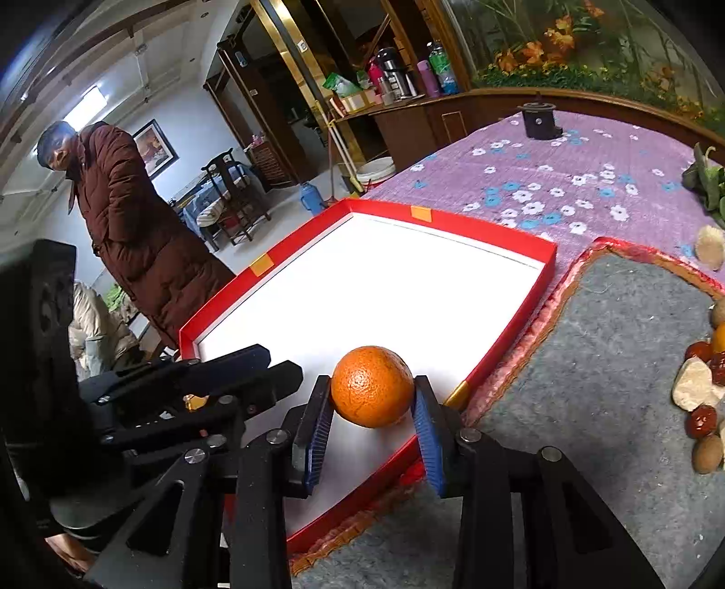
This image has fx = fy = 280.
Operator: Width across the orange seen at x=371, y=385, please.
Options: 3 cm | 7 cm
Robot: 3 cm
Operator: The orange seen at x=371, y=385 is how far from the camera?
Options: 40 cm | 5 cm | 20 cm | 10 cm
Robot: 10 cm
